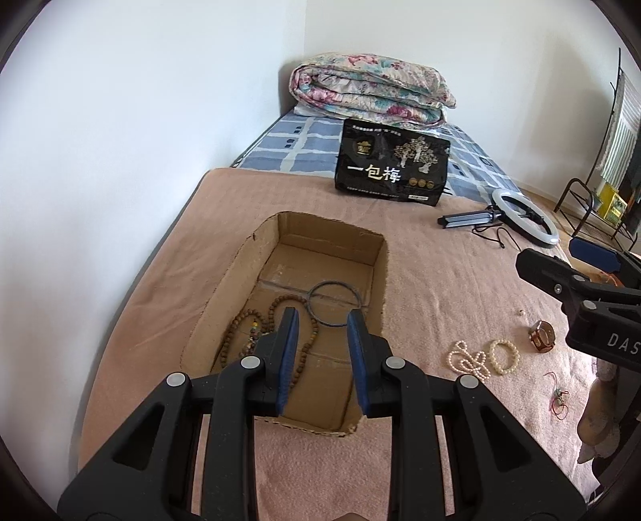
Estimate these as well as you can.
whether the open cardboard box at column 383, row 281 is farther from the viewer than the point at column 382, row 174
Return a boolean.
False
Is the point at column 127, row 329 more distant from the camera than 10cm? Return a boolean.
True
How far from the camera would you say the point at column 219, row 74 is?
~44.2cm
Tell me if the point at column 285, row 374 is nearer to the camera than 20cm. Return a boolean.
True
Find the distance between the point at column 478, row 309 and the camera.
~32.4cm
